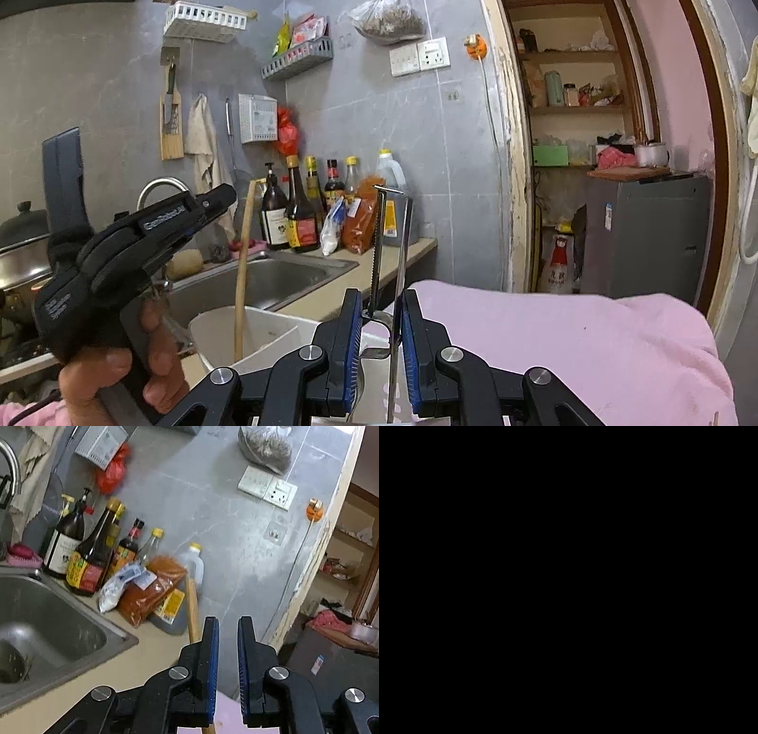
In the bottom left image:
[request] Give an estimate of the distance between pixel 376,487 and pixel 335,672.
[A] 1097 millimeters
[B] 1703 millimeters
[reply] B
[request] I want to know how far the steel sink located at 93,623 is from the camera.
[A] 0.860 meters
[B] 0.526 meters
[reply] B
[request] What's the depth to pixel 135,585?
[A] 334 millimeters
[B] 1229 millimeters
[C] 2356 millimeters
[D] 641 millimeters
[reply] D
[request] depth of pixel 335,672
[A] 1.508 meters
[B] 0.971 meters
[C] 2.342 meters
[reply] B
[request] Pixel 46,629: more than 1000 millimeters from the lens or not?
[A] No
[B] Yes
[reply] A
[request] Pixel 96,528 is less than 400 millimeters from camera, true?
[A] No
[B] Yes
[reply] A
